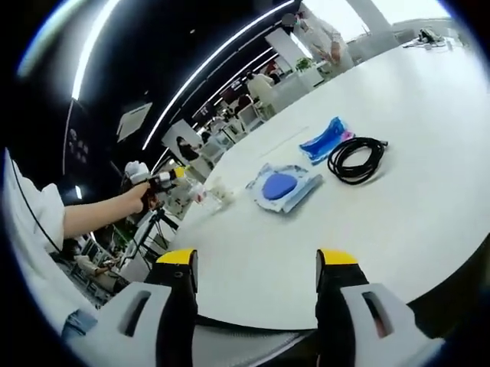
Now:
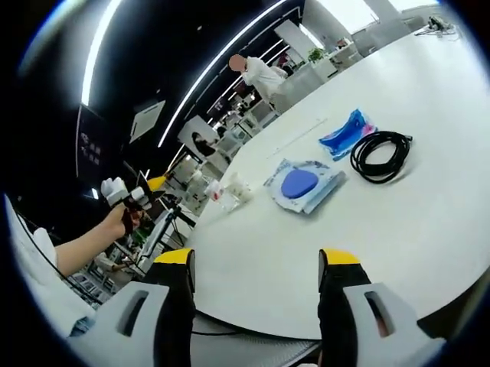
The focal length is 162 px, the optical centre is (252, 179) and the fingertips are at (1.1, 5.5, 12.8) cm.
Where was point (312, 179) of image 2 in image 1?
[292, 181]
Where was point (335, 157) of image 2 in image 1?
[314, 161]
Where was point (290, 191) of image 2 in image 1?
[271, 193]
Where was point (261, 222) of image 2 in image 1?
[243, 223]
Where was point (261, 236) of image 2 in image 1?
[243, 235]
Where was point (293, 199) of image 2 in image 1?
[273, 200]
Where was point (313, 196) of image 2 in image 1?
[291, 197]
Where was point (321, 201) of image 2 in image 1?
[299, 201]
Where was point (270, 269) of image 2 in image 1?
[252, 266]
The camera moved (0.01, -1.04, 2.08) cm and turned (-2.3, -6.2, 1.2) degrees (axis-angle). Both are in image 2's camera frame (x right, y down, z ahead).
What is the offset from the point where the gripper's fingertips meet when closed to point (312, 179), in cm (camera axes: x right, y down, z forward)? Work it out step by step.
Match in image 1: (292, 181)
Lens distortion: small
Corrected for the turn = (292, 181) rotated by (2.3, 6.2, -1.2) degrees = (311, 173)
Shift in y = 173 - 179 = -6 px, too small to triangulate
Estimated depth ≈ 31.8 cm
Right of the camera ≈ 12.4 cm
Down from the camera ≈ 0.0 cm
Offset = (right, down, depth) - fingertips = (12.4, 0.0, 31.8) - (1.1, 5.5, 12.8) = (11.3, -5.5, 19.0) cm
Between the fingers? no
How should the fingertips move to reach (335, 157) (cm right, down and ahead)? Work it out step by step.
Match in image 1: (314, 161)
Lens distortion: small
Corrected for the turn = (314, 161) rotated by (2.3, 6.2, -1.2) degrees = (335, 152)
Shift in y = 152 - 157 = -5 px, too small to triangulate
Estimated depth ≈ 31.3 cm
Right of the camera ≈ 17.8 cm
Down from the camera ≈ -4.8 cm
Offset = (right, down, depth) - fingertips = (17.8, -4.8, 31.3) - (1.1, 5.5, 12.8) = (16.7, -10.3, 18.5) cm
Between the fingers? no
